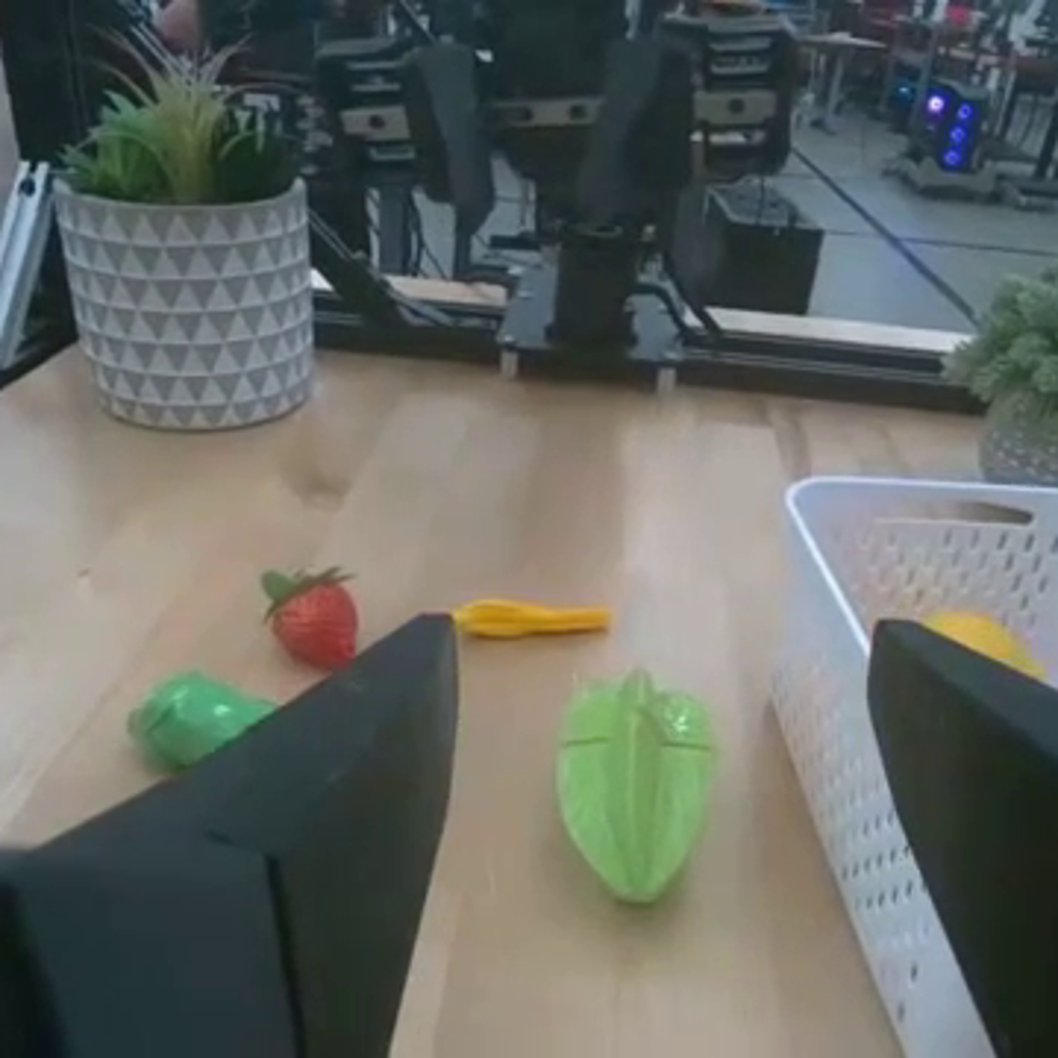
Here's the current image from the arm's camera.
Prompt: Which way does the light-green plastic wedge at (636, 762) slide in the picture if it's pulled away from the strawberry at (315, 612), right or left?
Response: right

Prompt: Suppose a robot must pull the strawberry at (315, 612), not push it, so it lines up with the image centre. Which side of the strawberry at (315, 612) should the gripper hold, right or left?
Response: right

